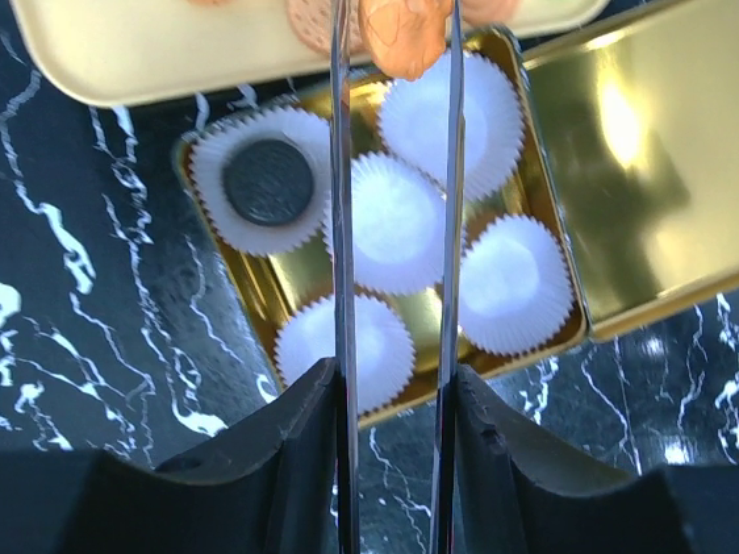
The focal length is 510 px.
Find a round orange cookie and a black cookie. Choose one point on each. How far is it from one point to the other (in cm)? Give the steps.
Round orange cookie: pixel (316, 28), depth: about 26.1 cm
Black cookie: pixel (266, 179), depth: about 27.0 cm
Gap across the image: about 8.1 cm
Depth gap = 27.0 - 26.1 = 0.9 cm
Distance = sqrt(gap across the image^2 + depth gap^2) = sqrt(8.1^2 + 0.9^2) = 8.1 cm
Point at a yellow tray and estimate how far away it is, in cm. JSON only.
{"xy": [115, 48], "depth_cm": 26.4}
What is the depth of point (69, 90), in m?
0.256
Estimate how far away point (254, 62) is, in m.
0.272
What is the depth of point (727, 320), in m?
0.342
